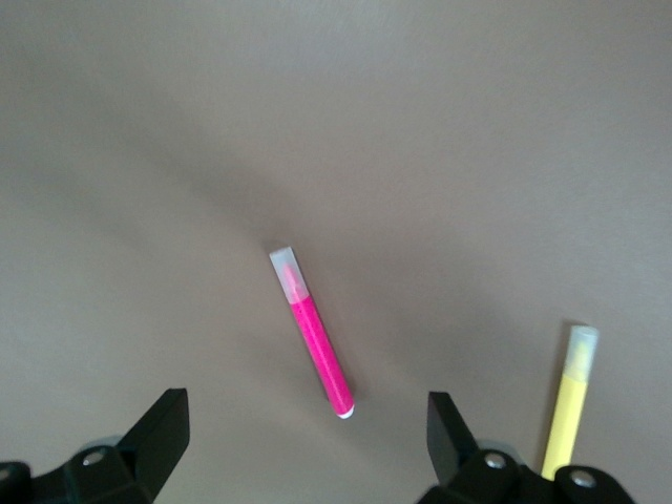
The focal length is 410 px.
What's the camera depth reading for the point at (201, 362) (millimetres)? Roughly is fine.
By my estimate, the point at (201, 362) is 298 millimeters from the camera.

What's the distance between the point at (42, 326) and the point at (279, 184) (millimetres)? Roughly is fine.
The real-world distance between the point at (42, 326) and the point at (279, 184) is approximately 215 millimeters.

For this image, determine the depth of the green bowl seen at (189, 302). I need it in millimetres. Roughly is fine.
I can't answer that: there isn't a green bowl in the photo.

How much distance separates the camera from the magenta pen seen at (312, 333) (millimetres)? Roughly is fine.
The camera is separated from the magenta pen seen at (312, 333) by 267 millimeters.

